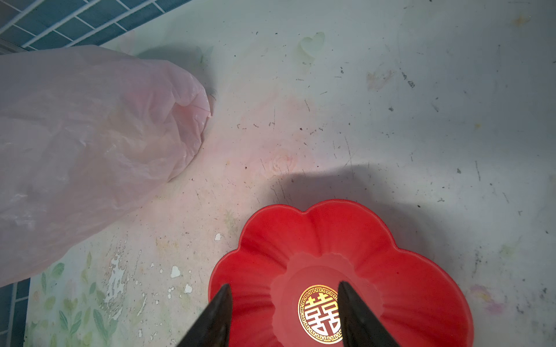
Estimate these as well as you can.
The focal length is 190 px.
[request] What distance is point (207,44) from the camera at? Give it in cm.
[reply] Approximately 34 cm.
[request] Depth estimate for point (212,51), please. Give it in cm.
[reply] Approximately 34 cm.
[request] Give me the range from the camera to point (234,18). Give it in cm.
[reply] Approximately 33 cm.
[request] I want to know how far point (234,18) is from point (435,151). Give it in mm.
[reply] Approximately 352 mm.
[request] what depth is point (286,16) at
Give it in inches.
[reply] Approximately 11 in.
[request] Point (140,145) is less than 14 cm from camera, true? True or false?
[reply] False.
